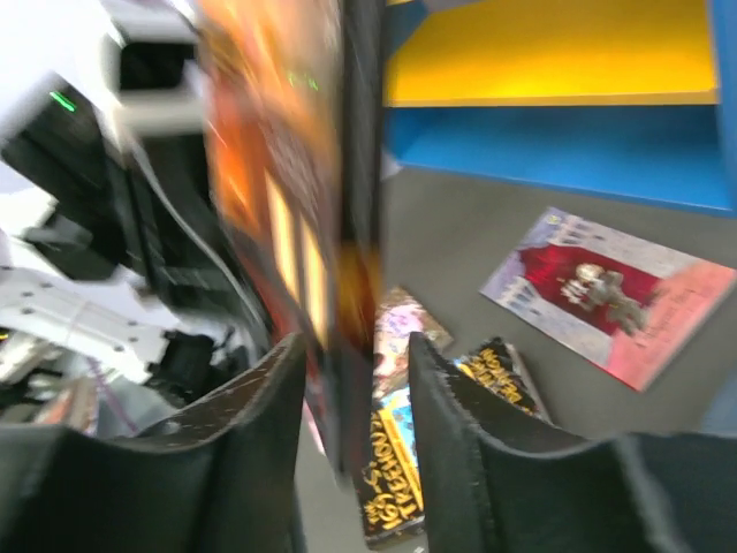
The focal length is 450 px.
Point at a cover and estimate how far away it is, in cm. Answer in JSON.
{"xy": [620, 298], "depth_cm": 41.7}
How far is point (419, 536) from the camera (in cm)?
40.7
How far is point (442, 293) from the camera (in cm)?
55.9
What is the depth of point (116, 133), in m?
0.226
